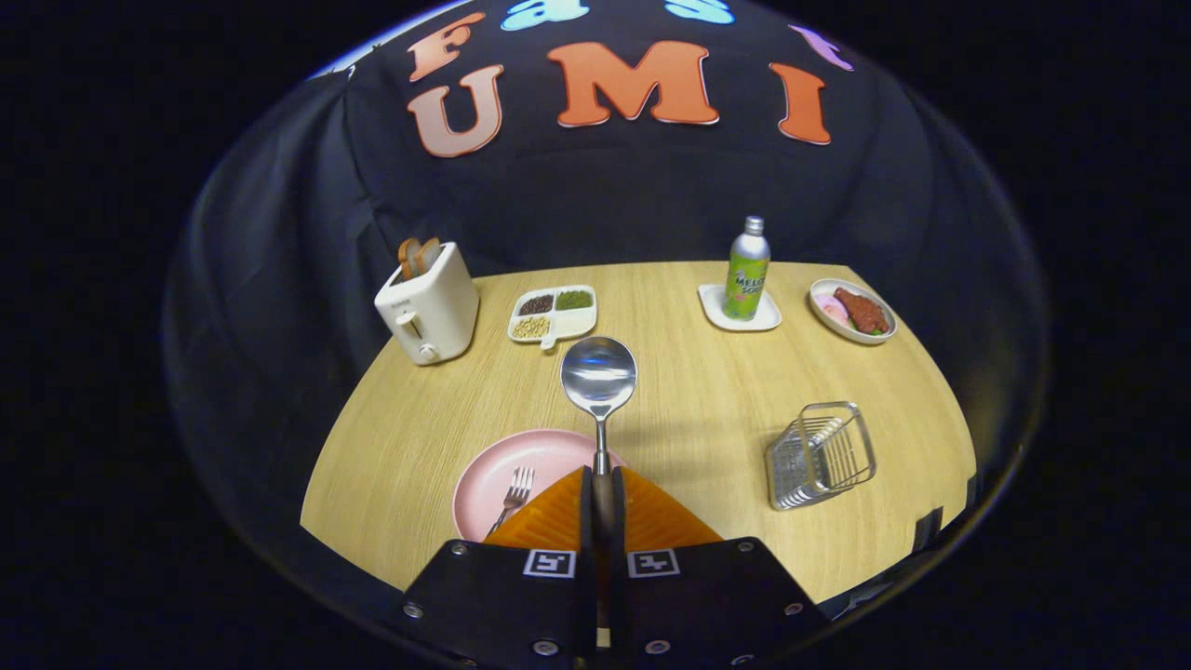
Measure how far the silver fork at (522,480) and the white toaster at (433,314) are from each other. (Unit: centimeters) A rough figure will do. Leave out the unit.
31

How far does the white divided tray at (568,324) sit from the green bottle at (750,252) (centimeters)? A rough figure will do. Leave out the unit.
33

